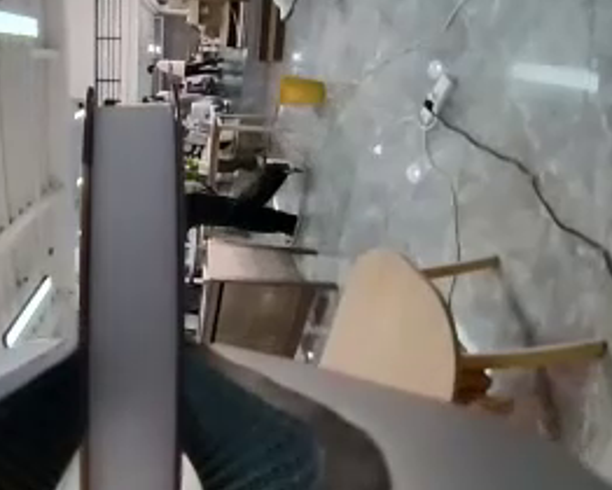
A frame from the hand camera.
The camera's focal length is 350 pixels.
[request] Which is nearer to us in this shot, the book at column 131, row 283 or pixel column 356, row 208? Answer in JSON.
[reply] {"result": "book at column 131, row 283"}
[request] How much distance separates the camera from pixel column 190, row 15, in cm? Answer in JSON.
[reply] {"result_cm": 342.7}
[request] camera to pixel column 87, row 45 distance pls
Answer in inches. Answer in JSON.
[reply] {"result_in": 123.4}
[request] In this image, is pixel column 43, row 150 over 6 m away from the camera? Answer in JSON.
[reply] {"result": false}
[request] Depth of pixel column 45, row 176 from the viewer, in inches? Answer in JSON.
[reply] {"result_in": 129.6}
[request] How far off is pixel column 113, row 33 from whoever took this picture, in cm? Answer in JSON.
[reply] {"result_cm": 318.0}
